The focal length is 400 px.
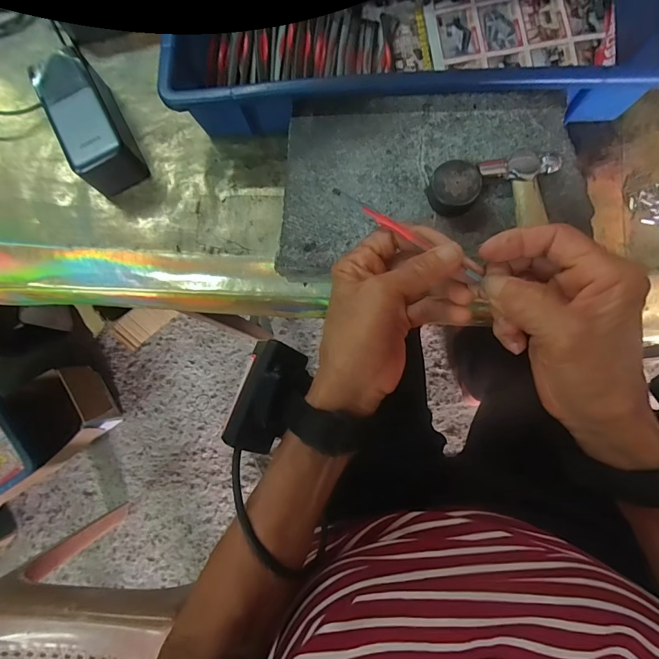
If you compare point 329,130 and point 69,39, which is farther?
point 69,39

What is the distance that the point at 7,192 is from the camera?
413 millimetres

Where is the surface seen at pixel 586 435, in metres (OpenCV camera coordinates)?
(0.137, 0.056, 0.211)

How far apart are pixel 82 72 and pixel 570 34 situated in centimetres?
46.7

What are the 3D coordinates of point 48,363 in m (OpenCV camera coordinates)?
(-0.636, 0.077, 0.893)

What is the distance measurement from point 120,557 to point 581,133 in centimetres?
110.7

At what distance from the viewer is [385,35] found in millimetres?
392

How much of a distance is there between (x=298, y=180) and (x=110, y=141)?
0.181 meters

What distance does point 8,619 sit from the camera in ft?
1.575

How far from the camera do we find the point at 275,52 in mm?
376

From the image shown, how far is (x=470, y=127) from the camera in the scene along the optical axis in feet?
1.067

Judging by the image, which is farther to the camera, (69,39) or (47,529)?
(47,529)

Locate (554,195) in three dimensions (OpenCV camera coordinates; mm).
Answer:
(179, -107, 315)

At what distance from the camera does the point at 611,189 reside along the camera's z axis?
1.194 feet

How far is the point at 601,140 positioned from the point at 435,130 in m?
0.175

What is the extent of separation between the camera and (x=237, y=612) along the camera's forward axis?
229mm

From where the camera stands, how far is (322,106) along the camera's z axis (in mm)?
338

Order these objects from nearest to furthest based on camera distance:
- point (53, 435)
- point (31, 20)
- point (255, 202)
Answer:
point (255, 202) < point (31, 20) < point (53, 435)

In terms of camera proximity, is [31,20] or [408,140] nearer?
[408,140]

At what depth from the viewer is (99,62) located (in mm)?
427

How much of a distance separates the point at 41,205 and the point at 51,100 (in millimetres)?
103

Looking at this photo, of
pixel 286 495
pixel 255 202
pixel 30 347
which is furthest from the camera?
pixel 30 347

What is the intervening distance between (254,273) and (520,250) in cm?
24.7
